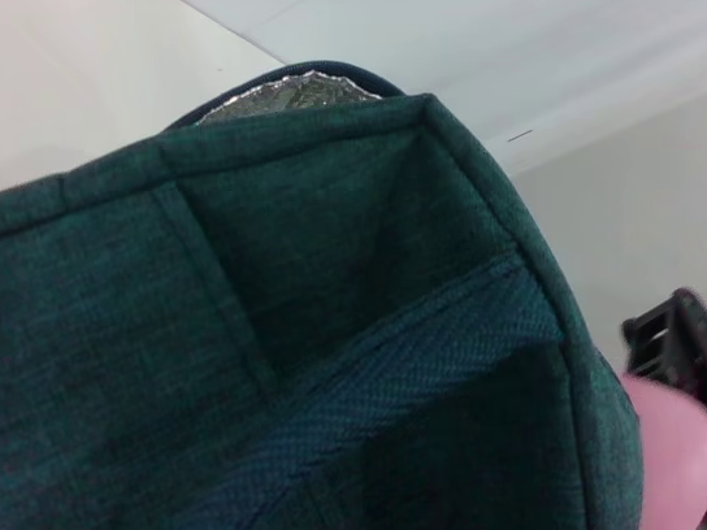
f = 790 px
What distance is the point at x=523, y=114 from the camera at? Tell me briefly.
About 117.4cm.
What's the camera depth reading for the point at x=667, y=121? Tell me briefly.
Roughly 152.5cm.
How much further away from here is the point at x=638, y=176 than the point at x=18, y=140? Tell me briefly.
Depth difference is 119.3cm.
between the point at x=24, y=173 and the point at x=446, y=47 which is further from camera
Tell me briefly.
The point at x=446, y=47 sits farther back.
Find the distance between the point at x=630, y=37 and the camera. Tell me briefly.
Depth: 99.9cm.
